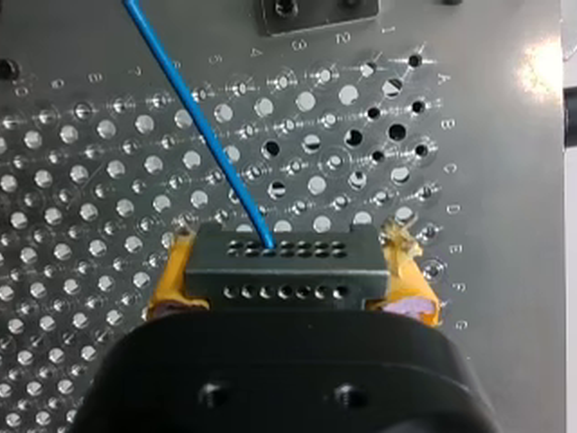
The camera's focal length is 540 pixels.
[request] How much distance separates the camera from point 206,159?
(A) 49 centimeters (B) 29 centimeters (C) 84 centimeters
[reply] B
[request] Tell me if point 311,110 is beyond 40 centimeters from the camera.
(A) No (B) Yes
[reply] A
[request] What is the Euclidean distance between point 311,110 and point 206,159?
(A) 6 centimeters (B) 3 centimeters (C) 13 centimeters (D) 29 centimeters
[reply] A
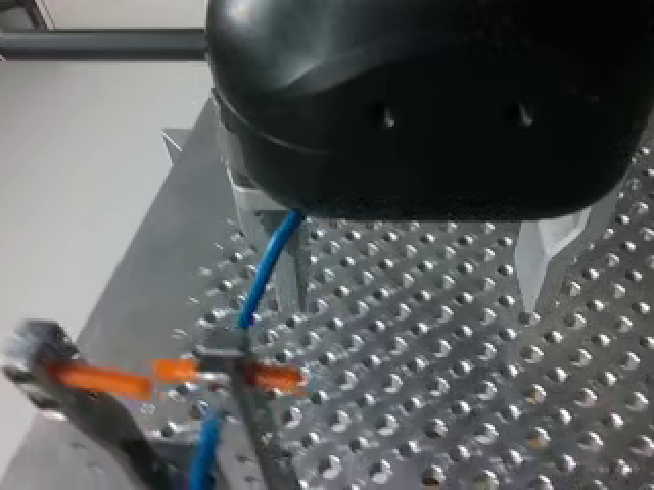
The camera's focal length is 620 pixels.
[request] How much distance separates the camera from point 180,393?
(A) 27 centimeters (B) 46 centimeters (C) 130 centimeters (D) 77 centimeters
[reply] A
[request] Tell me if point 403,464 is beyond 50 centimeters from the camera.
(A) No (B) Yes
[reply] A
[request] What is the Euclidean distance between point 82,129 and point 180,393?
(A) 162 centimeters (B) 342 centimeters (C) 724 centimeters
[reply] A
